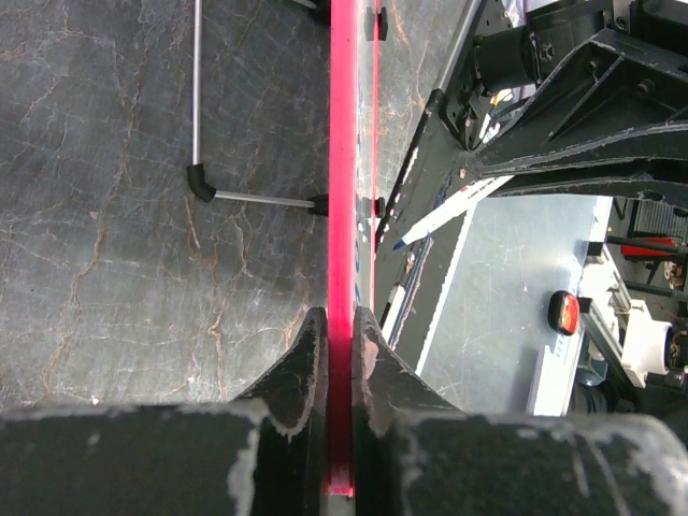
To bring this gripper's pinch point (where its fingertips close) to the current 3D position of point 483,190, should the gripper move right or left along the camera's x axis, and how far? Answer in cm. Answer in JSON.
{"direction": "right", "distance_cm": 7.1}

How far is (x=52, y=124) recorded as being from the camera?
0.243 meters

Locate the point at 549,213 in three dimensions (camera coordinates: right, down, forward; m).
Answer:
(0.319, -0.069, 0.716)

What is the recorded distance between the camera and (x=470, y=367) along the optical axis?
55.8 centimetres

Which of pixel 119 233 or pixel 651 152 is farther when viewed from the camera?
pixel 119 233

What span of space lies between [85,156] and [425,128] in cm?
32.7

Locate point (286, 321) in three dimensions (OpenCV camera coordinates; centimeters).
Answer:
(-4.4, 4.9, 35.8)

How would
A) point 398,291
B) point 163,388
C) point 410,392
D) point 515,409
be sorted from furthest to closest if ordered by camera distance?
point 515,409 → point 398,291 → point 163,388 → point 410,392

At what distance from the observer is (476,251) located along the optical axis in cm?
55.8

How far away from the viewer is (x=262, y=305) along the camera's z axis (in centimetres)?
34.2

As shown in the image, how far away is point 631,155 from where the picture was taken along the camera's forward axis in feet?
0.641

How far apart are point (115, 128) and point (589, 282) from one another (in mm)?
797

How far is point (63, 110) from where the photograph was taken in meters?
0.247

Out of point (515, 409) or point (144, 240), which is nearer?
point (144, 240)

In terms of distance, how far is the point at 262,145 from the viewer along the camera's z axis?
33.7 cm

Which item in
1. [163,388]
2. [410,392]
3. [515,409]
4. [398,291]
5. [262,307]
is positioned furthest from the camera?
[515,409]

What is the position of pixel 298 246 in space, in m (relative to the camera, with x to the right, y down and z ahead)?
(-0.036, -0.009, 0.364)

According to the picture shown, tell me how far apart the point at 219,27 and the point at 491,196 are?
0.213m

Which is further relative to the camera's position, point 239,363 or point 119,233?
point 239,363

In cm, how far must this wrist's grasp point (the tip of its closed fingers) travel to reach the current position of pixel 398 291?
31.1

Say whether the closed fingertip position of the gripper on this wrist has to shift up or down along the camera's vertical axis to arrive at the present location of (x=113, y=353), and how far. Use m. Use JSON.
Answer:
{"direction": "down", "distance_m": 0.036}

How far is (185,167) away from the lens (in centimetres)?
29.6

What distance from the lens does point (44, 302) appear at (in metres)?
0.244

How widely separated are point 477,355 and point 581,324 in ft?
1.150

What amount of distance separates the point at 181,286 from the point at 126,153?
0.285 ft

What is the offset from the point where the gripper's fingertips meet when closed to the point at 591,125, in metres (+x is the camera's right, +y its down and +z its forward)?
(0.114, -0.080, 0.061)
